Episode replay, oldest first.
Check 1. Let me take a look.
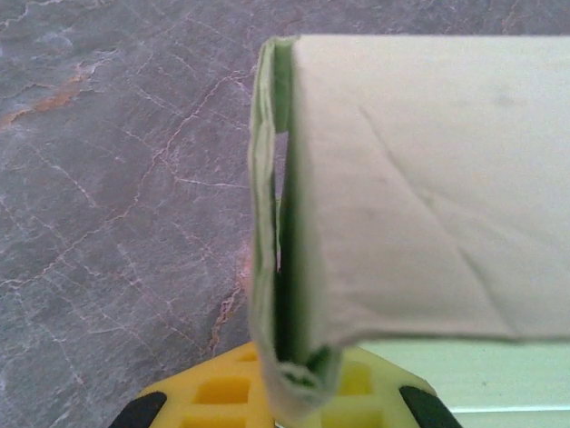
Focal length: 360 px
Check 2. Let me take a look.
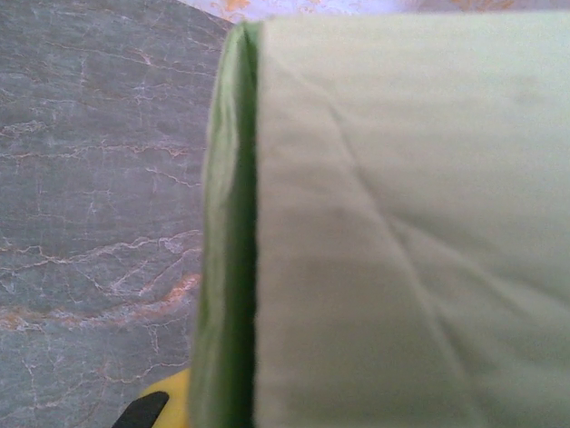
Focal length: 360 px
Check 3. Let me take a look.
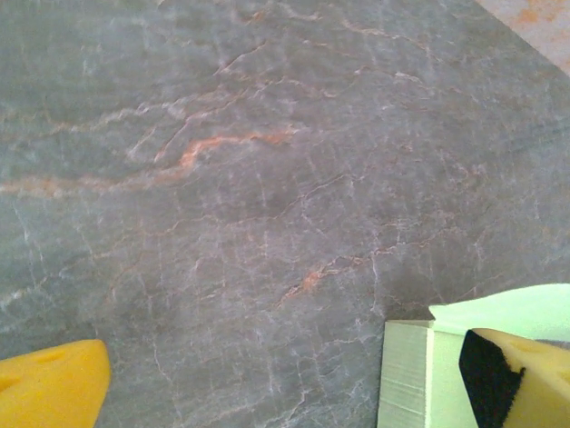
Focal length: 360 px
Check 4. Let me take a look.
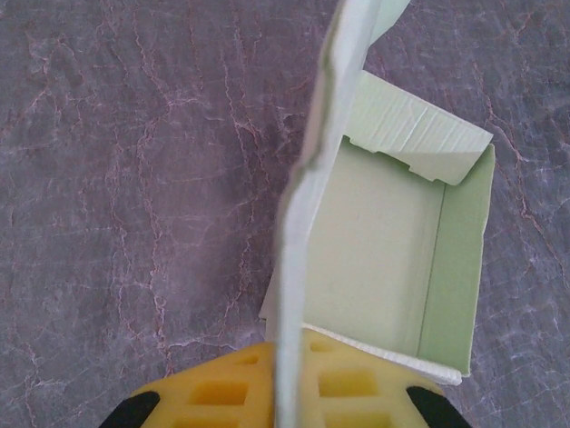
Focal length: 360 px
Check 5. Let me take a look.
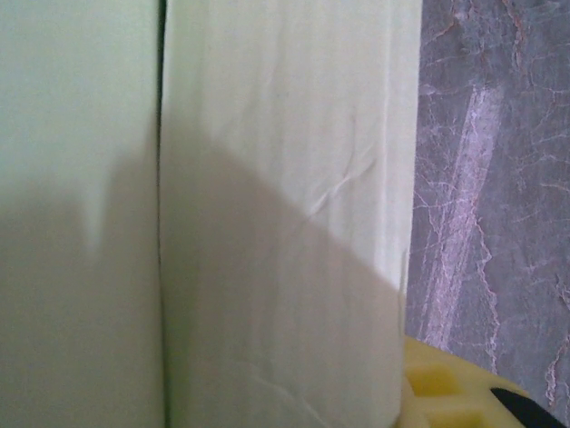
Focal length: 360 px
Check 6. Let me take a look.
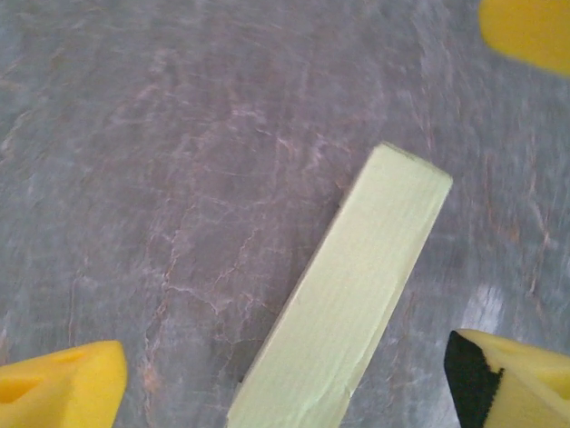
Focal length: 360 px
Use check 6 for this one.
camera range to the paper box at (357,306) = 6.2 inches
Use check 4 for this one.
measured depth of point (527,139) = 11.4 inches
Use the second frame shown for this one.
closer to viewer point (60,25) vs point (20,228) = Point (20,228)
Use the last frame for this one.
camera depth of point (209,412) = 9.1 inches
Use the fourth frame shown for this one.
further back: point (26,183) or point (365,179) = Point (365,179)
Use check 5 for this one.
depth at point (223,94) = 2.1 inches
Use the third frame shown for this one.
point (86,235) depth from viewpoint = 6.9 inches
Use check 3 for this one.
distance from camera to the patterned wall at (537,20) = 18.0 inches
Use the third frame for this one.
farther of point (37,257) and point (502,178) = Point (502,178)
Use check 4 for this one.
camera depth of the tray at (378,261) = 8.8 inches
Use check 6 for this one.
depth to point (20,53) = 11.7 inches
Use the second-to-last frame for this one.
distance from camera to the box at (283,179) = 2.1 inches
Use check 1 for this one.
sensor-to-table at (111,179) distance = 5.1 inches
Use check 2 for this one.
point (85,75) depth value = 9.8 inches
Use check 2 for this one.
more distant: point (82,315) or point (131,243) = Point (131,243)
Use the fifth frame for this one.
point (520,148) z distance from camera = 6.2 inches
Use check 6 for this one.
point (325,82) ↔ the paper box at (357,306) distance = 8.4 inches
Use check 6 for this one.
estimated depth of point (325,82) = 12.0 inches
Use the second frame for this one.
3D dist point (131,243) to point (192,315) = 2.1 inches
